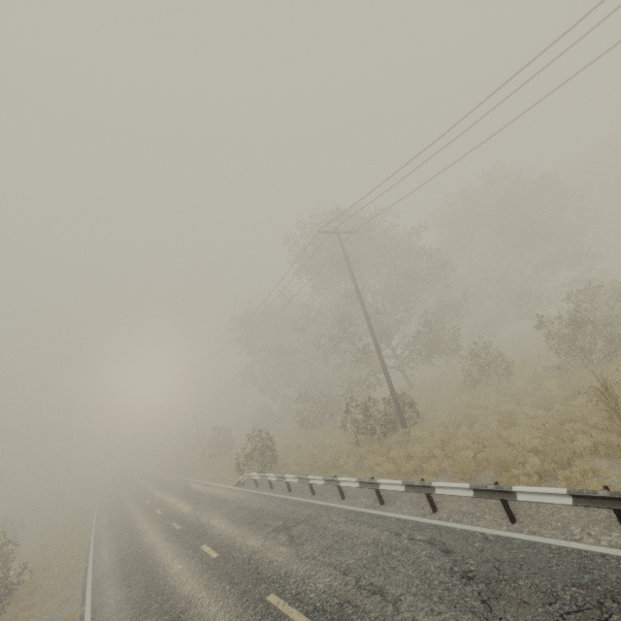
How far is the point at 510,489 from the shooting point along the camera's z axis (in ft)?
21.2

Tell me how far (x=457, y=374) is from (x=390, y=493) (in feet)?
53.5

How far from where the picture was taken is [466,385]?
62.5ft

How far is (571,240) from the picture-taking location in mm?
25766

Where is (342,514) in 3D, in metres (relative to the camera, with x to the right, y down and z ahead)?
(1.01, 6.55, 9.95)

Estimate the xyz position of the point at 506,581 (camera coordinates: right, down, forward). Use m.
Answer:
(3.31, 4.57, 5.23)

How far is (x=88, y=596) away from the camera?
11.7 metres

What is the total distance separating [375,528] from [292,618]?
3.02 metres

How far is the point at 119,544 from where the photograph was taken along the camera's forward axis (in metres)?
16.4

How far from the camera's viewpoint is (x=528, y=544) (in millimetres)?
5883

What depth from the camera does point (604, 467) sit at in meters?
7.48

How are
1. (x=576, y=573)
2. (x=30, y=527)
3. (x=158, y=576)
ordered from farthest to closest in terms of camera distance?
(x=30, y=527)
(x=158, y=576)
(x=576, y=573)

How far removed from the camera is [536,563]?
5.39m

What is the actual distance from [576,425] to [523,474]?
114 inches

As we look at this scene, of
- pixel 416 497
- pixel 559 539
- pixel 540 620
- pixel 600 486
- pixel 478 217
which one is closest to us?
pixel 540 620

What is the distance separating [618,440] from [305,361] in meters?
32.8

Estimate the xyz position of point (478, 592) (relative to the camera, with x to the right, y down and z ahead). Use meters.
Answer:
(2.84, 4.75, 5.23)

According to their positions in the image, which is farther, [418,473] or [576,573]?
[418,473]

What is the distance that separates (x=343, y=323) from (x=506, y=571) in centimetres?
1823

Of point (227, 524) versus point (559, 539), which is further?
point (227, 524)

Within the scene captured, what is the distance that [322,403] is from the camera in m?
27.1

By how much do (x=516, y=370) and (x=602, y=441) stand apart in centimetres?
1217
